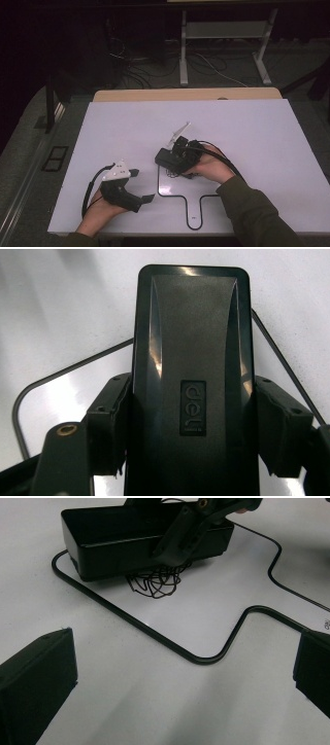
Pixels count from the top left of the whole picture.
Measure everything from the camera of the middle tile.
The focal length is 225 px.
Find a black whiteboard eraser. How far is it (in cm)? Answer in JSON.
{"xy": [190, 377], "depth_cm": 7.8}
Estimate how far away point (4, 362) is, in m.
0.143
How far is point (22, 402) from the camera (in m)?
0.134
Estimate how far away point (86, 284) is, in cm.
15.6
